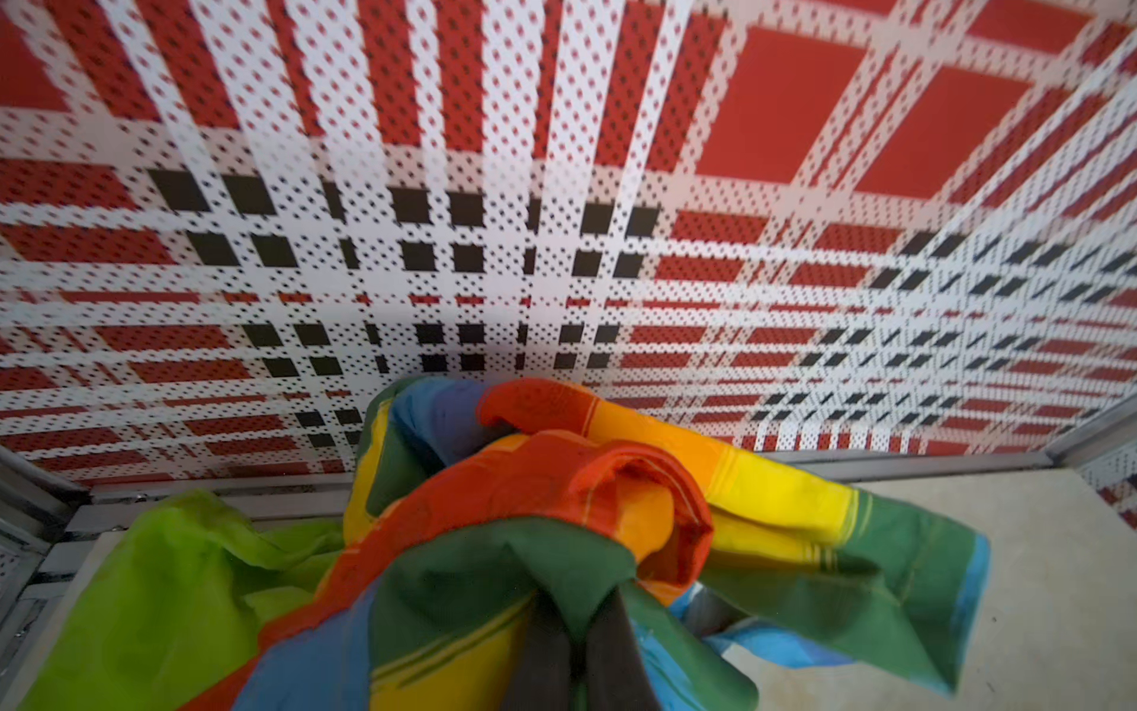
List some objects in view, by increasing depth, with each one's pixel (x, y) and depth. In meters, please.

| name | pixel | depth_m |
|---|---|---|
| red plaid fabric | [226, 226] | 0.219 |
| lime green cloth | [183, 600] | 0.282 |

